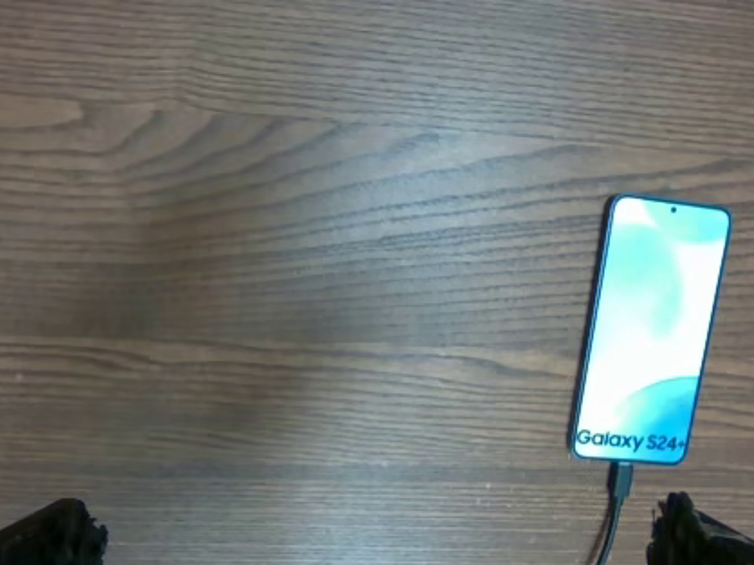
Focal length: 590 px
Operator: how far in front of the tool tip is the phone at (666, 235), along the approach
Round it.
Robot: The phone: 10 inches.
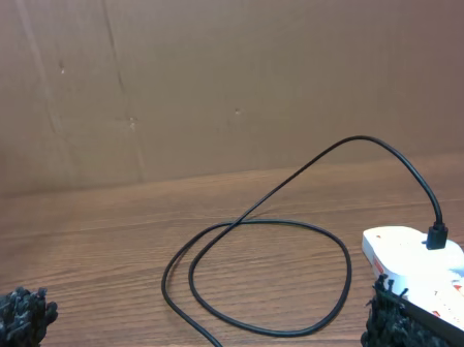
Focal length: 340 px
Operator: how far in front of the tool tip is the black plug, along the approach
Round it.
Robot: The black plug: 7 inches.
